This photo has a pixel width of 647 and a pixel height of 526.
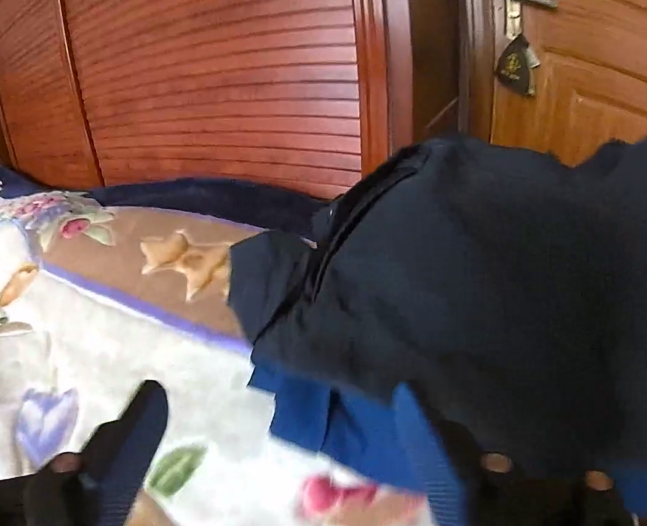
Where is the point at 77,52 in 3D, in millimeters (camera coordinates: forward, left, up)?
(603, 513, 475)

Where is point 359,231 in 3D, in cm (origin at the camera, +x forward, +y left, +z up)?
(19.9, -1.9, 1.7)

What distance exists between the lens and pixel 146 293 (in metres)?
0.386

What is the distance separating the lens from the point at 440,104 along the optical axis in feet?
1.958

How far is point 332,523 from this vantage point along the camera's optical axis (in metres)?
0.206

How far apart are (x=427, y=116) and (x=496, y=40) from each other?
18.34 inches

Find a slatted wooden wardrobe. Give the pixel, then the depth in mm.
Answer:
[198, 32], 479 mm

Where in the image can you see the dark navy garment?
(506, 303)

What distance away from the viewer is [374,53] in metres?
0.397

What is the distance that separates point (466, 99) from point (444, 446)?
91.2 centimetres

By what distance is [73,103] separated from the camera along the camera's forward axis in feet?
2.260

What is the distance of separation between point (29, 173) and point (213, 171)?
92.6cm

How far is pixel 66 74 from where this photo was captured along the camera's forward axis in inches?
25.64

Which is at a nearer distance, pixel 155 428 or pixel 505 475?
pixel 505 475

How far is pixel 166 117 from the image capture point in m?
0.595

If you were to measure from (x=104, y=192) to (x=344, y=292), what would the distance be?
623 millimetres

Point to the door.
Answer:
(617, 32)

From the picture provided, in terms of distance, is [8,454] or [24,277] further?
[24,277]

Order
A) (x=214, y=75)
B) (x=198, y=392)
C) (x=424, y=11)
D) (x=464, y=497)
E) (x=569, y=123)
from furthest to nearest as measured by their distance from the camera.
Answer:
(x=569, y=123) → (x=214, y=75) → (x=424, y=11) → (x=198, y=392) → (x=464, y=497)

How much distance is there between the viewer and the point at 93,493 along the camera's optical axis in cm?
5.7
